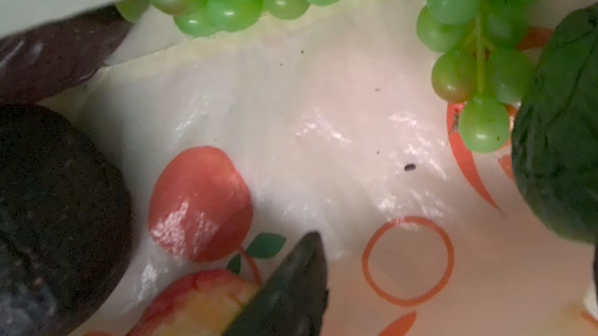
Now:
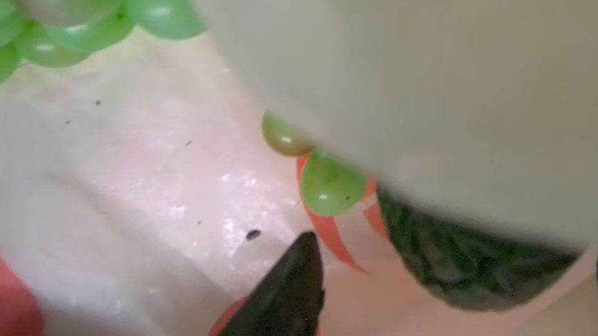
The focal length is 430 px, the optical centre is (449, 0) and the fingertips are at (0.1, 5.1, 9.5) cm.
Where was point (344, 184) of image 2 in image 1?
[496, 126]
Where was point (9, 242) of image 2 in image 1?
[236, 150]
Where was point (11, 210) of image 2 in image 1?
[238, 125]
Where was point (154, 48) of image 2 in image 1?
[346, 12]
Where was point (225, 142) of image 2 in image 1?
[395, 89]
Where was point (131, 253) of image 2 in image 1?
[315, 170]
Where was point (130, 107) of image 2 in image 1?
[324, 57]
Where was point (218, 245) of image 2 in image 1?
[379, 173]
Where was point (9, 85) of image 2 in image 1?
[249, 31]
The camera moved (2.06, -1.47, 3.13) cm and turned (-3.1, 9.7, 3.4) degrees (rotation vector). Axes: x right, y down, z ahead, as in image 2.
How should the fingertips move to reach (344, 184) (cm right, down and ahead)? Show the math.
In image 1: (496, 126)
Lens distortion: small
Without the rotation = (496, 126) rotated by (3.1, -9.7, -3.4) degrees = (429, 100)
Parallax in x = 429 - 344 = 85 px
Pixels from centre = 429 - 449 = -20 px
Depth = (focal length * move right - pixels from centre * move ahead) / parallax = (430 * 2.06 - (-20) * 3.13) / 85 = (885.8 - (-62.6)) / 85 = 948.4 / 85 = 11.2 cm
Right of the camera: about -2.8 cm
Down from the camera: about 4.5 cm
Offset = (right, down, depth) - fingertips = (-2.8, 4.5, 11.2) - (0.1, 5.1, 9.5) = (-2.9, -0.6, 1.7) cm
Between the fingers? no
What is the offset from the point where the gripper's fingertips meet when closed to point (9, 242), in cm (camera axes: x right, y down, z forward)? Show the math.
In image 1: (236, 150)
Lens distortion: small
Without the rotation = (236, 150) rotated by (3.1, -9.7, -3.4) degrees = (151, 154)
Parallax in x = 151 - 9 = 142 px
Pixels from centre = 151 - 449 = -298 px
Depth = (focal length * move right - pixels from centre * move ahead) / parallax = (430 * 2.06 - (-298) * 3.13) / 142 = (885.8 - (-932.74)) / 142 = 1818.54 / 142 = 12.8 cm
Right of the camera: about -13.2 cm
Down from the camera: about 6.7 cm
Offset = (right, down, depth) - fingertips = (-13.2, 6.7, 12.8) - (0.1, 5.1, 9.5) = (-13.3, 1.6, 3.3) cm
Between the fingers? no
